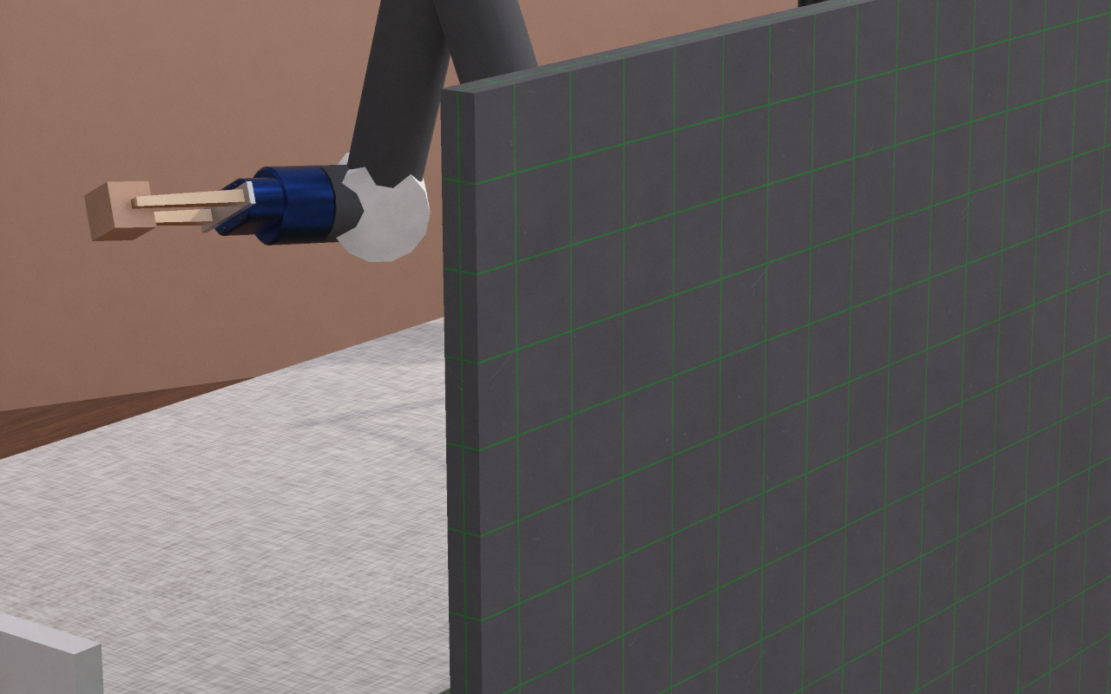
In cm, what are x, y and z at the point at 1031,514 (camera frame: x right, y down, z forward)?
(29.8, 10.5, 180.2)

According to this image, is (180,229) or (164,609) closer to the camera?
(164,609)

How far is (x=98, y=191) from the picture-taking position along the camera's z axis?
260.6 centimetres

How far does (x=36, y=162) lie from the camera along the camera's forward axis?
5.226 m

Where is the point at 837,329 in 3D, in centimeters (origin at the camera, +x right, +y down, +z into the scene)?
(15.4, -1.0, 157.9)

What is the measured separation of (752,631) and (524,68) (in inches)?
43.87

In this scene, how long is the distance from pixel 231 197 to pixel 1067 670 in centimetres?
105.2

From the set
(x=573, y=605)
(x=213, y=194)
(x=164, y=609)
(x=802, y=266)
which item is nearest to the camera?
(x=573, y=605)

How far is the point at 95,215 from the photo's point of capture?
261.3cm

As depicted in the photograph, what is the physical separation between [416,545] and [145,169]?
332.3cm

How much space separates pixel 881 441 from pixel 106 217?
1.140 meters

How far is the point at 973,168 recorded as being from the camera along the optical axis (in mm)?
1672

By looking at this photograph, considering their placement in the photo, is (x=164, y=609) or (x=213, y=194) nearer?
(x=164, y=609)

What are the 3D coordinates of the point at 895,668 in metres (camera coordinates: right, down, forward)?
(0.200, 0.189, 1.693)

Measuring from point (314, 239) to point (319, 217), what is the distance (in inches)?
1.13

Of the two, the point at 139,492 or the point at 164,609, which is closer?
the point at 164,609

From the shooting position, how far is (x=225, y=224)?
2695 mm

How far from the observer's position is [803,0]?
8.677 feet

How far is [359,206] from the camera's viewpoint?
2.728 meters

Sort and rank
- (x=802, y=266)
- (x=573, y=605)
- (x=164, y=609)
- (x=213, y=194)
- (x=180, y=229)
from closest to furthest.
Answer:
(x=573, y=605) → (x=802, y=266) → (x=164, y=609) → (x=213, y=194) → (x=180, y=229)

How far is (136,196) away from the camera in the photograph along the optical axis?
260.9 centimetres

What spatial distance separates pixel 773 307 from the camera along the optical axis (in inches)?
59.98

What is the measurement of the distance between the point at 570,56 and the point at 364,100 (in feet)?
9.823
